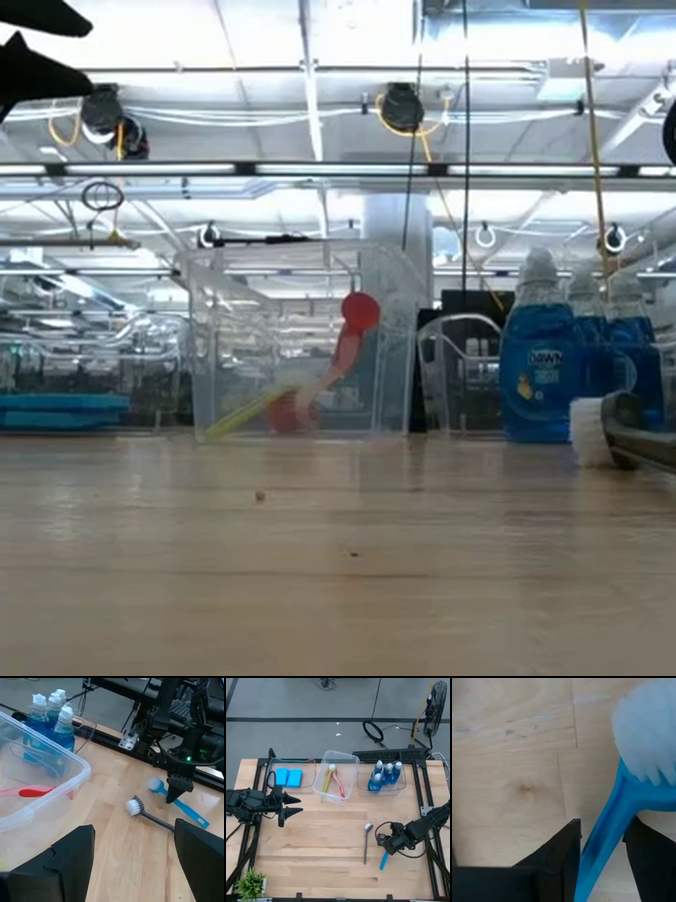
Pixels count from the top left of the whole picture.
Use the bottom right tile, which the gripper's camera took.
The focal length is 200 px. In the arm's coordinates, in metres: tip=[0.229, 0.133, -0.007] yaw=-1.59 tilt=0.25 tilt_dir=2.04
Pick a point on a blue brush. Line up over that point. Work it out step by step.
Blue brush: pixel (631, 812)
Going straight down, the gripper lands at: (601, 825)
Gap right in the image ≈ 0.014 m
Gap up in the image ≈ 0.023 m
Image right, in the arm's axes = (cos(yaw), sin(yaw)) = (cos(-1.59), sin(-1.59)) = (-0.019, -1.000)
Image up, in the arm's axes = (-sin(yaw), cos(yaw)) = (1.000, -0.019)
Move = gap right × image right + gap up × image up = 0.014 × (-0.019, -1.000) + 0.023 × (1.000, -0.019) = (0.023, -0.014) m
Goal = tip + move = (0.229, 0.133) + (0.023, -0.014) = (0.252, 0.119) m
Distance to move = √(0.023² + (-0.014)²) = 0.027 m
Lined up already (within 0.02 m)? 0.027 ≥ 0.02, so no
